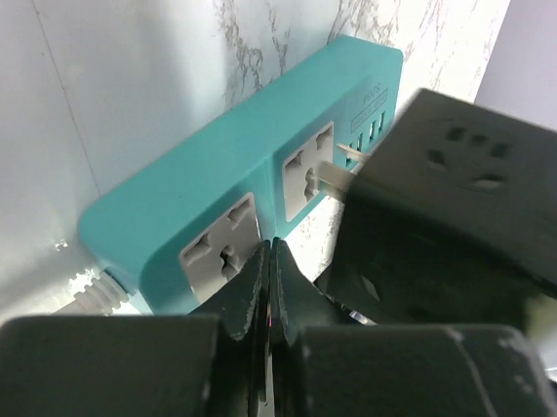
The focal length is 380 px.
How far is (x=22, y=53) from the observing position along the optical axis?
0.09 m

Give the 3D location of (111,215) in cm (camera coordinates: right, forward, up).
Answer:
(-5.0, 11.4, -0.2)

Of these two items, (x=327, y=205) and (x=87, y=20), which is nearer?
(x=87, y=20)

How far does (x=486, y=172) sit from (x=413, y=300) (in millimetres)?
42

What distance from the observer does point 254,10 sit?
136 mm

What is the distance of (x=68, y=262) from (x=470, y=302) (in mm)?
119

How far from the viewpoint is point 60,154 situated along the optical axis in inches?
4.07

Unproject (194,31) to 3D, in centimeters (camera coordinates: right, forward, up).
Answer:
(-2.7, 12.1, 5.7)

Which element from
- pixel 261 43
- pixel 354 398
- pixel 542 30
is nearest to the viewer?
pixel 354 398

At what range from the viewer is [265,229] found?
147mm

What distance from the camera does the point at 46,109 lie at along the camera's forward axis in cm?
9.5

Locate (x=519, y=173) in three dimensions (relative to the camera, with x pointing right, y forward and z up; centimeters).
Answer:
(6.3, 10.0, 0.9)

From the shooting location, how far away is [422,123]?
0.11 m

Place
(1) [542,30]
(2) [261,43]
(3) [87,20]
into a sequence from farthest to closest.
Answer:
(1) [542,30]
(2) [261,43]
(3) [87,20]

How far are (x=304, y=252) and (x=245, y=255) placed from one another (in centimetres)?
13.5

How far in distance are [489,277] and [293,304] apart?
0.157 feet

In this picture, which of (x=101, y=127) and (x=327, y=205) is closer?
(x=101, y=127)

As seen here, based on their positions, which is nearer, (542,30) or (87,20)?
(87,20)

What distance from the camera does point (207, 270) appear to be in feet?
0.41

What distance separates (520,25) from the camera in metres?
0.50

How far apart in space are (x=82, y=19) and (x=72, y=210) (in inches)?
2.12

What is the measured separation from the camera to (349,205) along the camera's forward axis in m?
0.11

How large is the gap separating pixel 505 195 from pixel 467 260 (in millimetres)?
19
